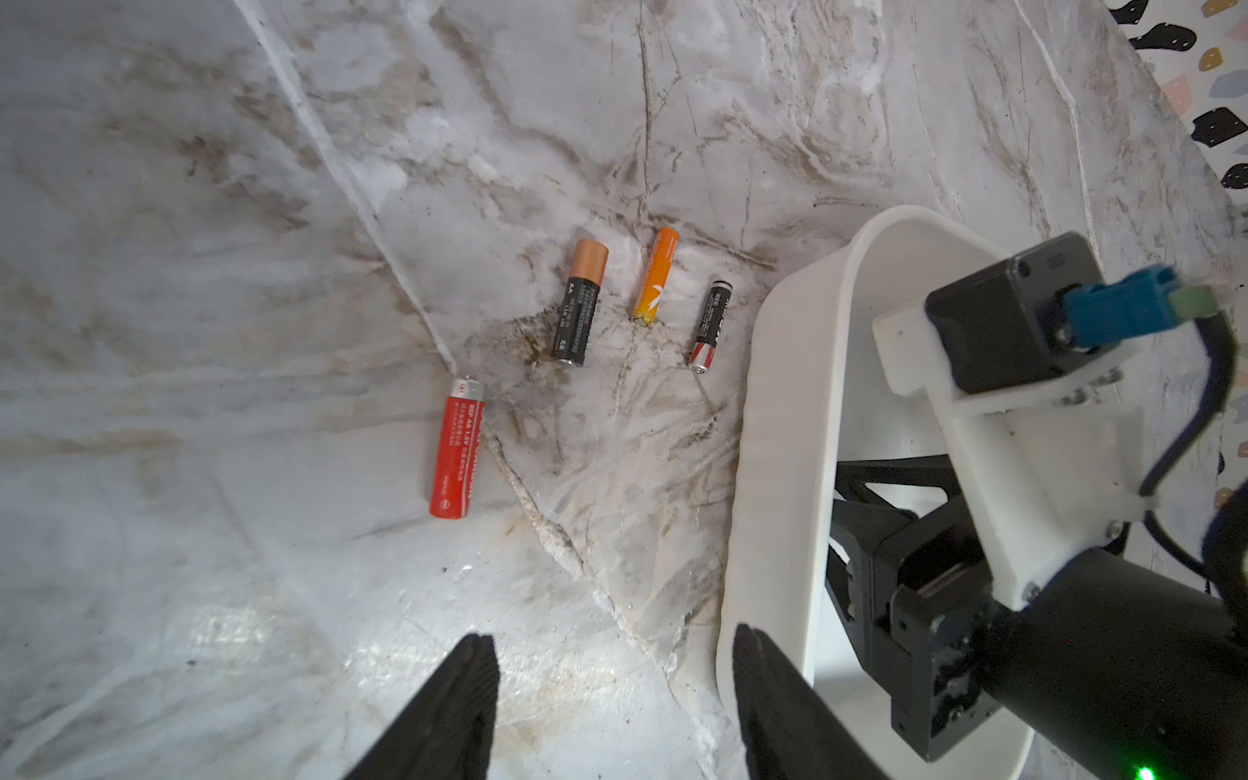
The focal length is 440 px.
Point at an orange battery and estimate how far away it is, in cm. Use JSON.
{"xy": [665, 242], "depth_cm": 19.6}
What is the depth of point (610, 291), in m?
0.195
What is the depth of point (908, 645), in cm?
13.6
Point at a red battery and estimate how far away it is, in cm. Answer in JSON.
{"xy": [465, 404], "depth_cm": 16.1}
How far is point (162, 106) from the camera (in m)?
0.135
